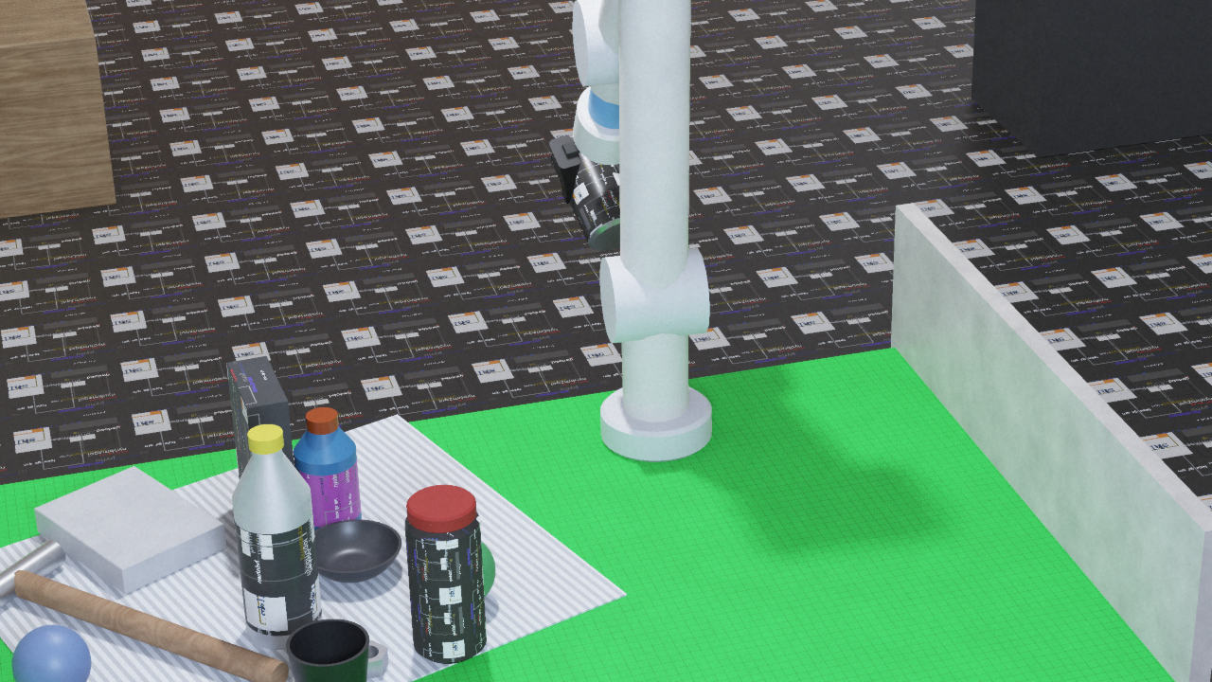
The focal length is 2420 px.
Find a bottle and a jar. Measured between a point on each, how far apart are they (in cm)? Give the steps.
Bottle: at (329, 468), depth ≈ 226.9 cm
Jar: at (445, 574), depth ≈ 207.0 cm
Offset in the image plane ≈ 14.6 cm
Depth offset = 226.9 - 207.0 = 19.9 cm
Total distance = √(offset in the image plane² + depth offset²) = √(14.6² + 19.9²) = 24.7 cm
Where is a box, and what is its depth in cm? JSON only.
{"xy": [130, 529], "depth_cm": 228.0}
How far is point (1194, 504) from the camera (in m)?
2.019
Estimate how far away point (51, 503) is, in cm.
232.4
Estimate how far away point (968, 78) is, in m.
5.221
